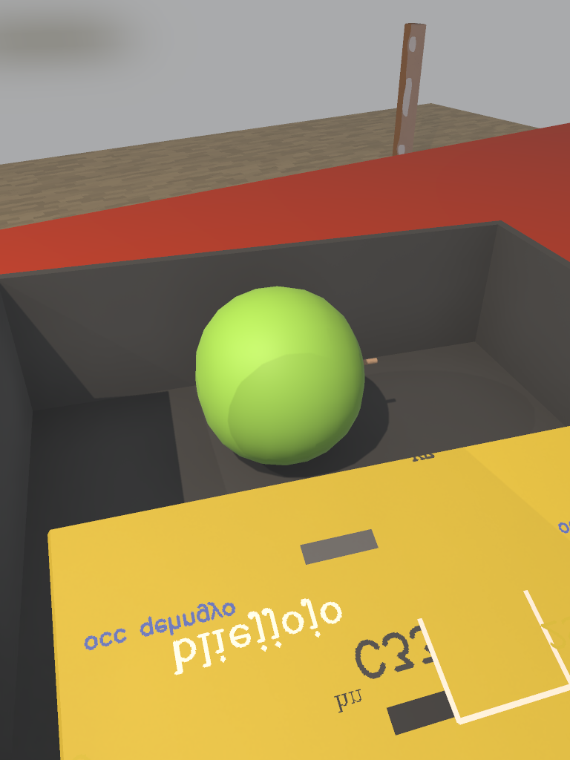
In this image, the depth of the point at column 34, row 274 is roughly 11.2 inches.
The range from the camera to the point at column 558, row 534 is 7.0 inches.
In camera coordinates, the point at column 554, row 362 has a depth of 12.2 inches.
